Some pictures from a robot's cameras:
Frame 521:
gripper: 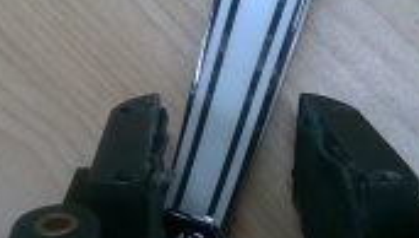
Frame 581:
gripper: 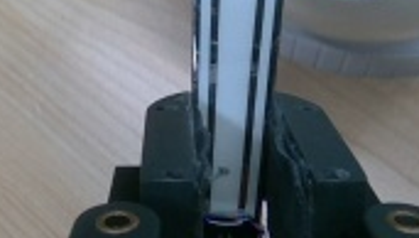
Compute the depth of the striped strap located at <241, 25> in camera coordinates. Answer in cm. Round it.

9

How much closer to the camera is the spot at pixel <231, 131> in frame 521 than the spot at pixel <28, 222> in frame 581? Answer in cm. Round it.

10

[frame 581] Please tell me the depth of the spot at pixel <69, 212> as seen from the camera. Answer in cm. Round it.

20

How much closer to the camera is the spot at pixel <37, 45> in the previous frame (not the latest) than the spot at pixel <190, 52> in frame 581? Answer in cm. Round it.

10

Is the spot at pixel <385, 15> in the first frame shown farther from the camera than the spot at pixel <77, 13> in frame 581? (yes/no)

No.

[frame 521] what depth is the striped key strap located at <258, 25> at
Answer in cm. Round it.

10

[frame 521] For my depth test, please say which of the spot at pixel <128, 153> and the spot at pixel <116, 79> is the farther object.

spot at pixel <116, 79>

